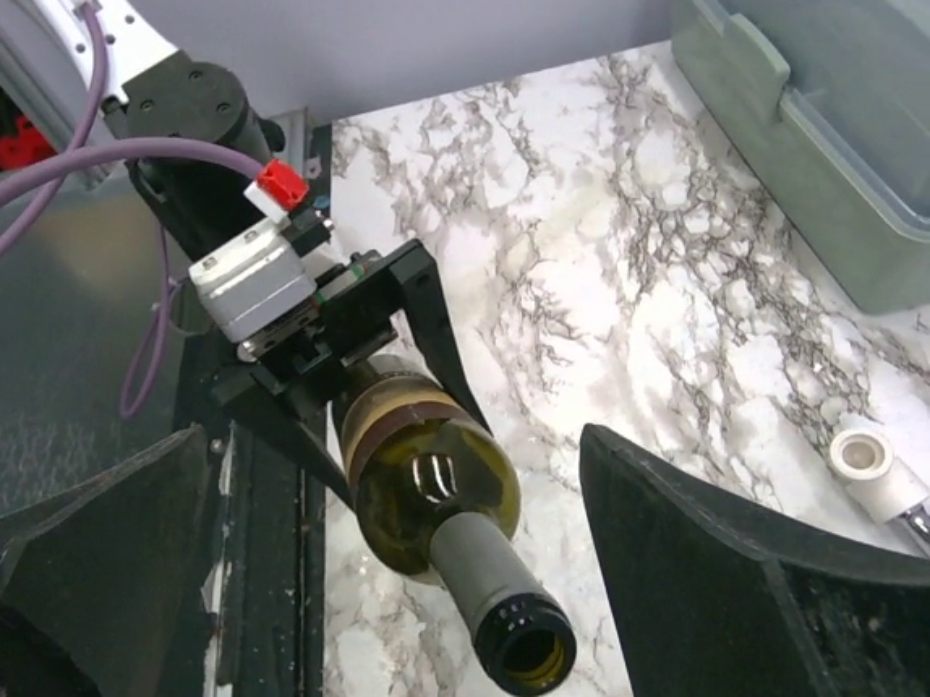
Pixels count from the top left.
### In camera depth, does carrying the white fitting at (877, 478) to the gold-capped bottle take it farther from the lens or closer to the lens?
closer

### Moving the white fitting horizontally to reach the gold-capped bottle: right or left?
left

